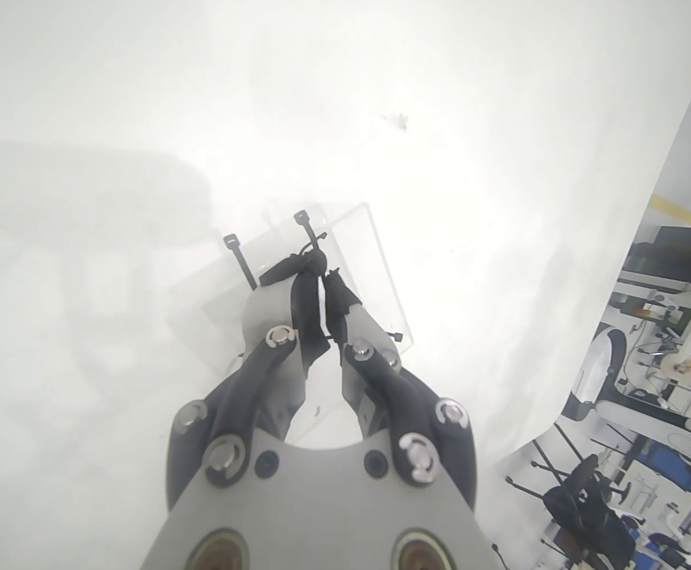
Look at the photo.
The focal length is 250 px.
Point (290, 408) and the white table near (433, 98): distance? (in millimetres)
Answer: About 197 millimetres, straight-line.
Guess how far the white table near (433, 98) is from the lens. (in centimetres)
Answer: Approximately 16.7 centimetres.
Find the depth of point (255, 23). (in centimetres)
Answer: It's 10.8 centimetres away.
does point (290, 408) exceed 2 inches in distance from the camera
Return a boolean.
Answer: True
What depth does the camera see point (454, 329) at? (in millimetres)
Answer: About 254 millimetres from the camera.
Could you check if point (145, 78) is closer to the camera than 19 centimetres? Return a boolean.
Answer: True
